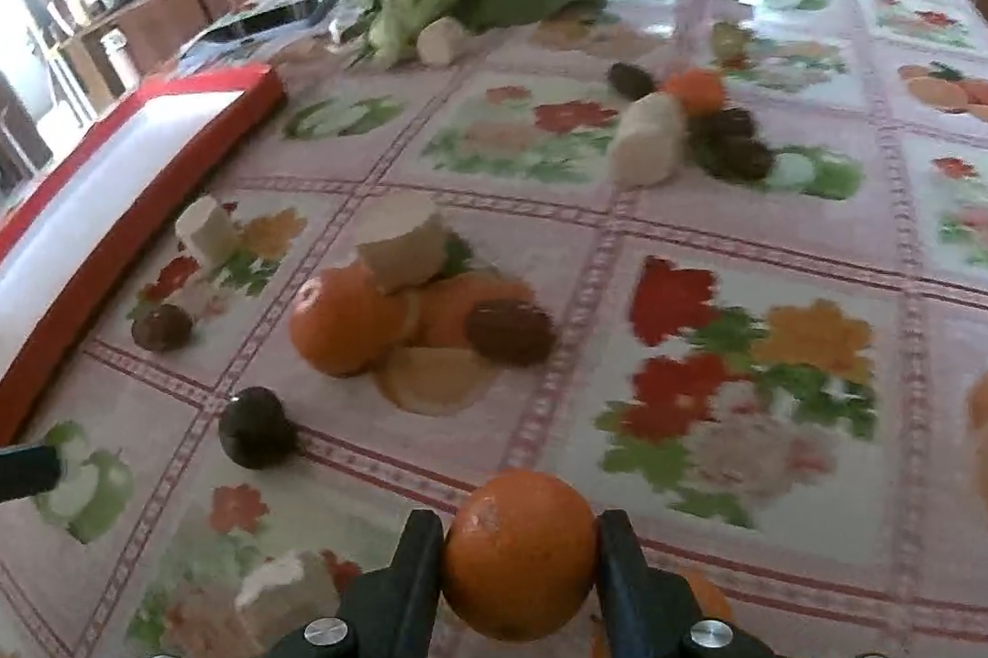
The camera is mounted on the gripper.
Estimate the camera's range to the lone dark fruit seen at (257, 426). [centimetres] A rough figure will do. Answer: 17
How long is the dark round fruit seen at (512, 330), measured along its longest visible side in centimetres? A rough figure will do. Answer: 3
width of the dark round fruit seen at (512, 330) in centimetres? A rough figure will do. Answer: 2
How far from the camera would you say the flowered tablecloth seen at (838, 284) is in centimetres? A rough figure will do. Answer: 18
